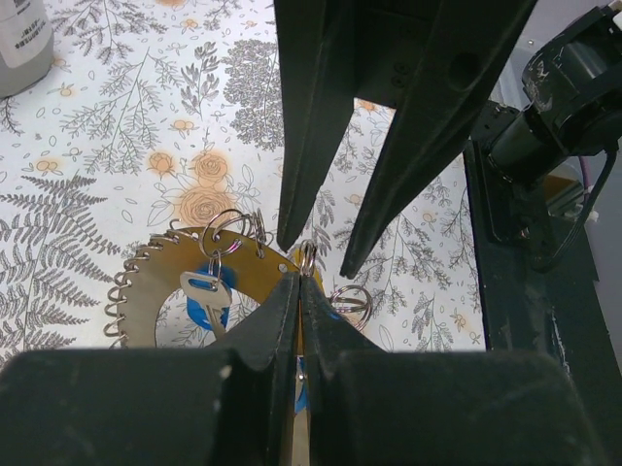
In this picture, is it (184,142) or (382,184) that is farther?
(184,142)

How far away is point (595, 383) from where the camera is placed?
0.303 m

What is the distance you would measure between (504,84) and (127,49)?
0.447m

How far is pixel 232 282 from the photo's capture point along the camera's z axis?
178 mm

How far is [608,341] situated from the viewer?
0.326 metres

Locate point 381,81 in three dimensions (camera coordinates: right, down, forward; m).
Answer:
(0.032, -0.064, 0.155)

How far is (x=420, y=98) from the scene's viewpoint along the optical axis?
0.355ft

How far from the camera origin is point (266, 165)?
1.089 feet

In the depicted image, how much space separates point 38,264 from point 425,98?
0.258 metres

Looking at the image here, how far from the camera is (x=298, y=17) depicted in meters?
0.111

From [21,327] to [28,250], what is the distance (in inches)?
2.06

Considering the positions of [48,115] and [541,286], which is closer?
[48,115]

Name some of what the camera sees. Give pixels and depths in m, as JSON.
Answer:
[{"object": "silver key", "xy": [208, 288], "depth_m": 0.178}]

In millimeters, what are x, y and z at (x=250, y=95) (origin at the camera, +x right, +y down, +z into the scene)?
(-51, -137, 368)

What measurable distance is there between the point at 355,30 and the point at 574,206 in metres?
0.382

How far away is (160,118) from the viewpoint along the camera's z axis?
1.080 ft

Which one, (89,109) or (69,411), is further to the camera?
(89,109)

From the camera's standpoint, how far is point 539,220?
372mm
